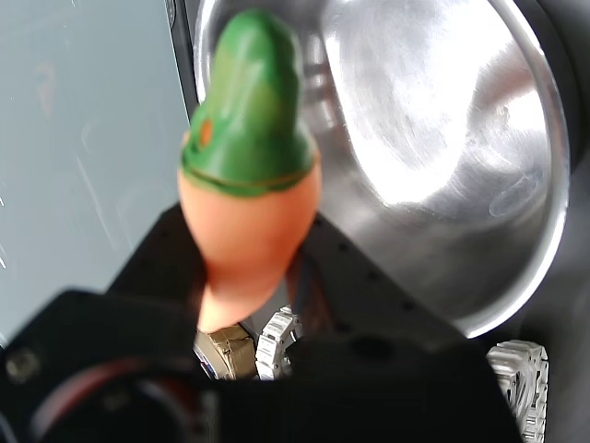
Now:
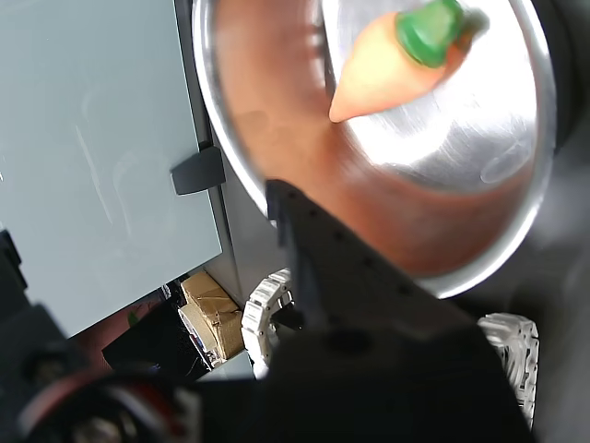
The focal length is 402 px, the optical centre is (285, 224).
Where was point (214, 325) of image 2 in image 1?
[225, 353]
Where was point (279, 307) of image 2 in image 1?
[293, 340]
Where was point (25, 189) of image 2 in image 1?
[32, 228]
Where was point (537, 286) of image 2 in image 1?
[546, 312]
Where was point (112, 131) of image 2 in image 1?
[116, 168]
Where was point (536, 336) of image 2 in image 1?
[545, 358]
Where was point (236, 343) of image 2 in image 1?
[248, 369]
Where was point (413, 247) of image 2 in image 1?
[425, 286]
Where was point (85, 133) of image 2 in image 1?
[89, 171]
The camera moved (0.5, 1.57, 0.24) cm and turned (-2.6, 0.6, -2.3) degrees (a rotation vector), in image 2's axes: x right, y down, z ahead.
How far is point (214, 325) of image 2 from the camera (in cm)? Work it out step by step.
Same point in image 1: (225, 353)
Lens distortion: too large to triangulate
Depth ≈ 68.4 cm
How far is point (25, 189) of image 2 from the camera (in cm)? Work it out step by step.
Same point in image 1: (32, 228)
Lens distortion: too large to triangulate
Depth ≈ 36.1 cm
